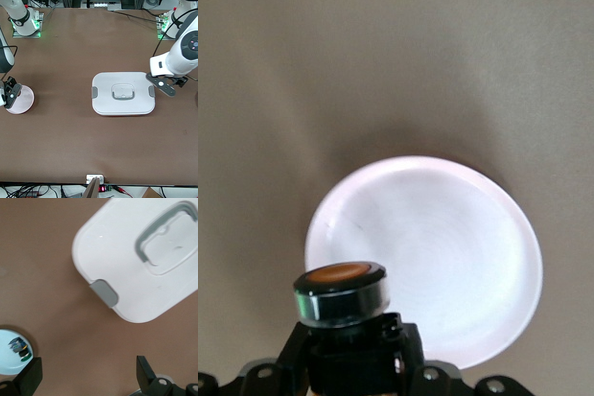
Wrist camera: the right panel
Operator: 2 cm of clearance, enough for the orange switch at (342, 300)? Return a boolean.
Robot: False
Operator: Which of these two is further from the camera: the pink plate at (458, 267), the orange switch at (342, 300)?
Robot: The pink plate.
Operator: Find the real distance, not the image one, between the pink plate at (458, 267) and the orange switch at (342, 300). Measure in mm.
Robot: 183 mm.
